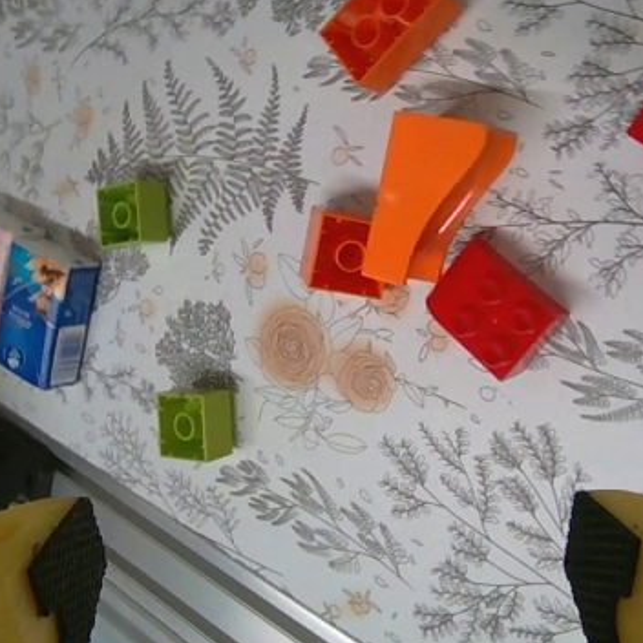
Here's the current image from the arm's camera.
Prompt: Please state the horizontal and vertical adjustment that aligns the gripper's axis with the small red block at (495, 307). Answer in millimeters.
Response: 61 right and 54 down

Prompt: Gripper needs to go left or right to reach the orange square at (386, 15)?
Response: right

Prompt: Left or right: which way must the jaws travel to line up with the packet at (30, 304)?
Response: left

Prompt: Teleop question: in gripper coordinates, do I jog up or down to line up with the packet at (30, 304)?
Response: down

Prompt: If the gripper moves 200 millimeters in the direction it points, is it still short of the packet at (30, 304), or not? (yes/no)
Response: Yes

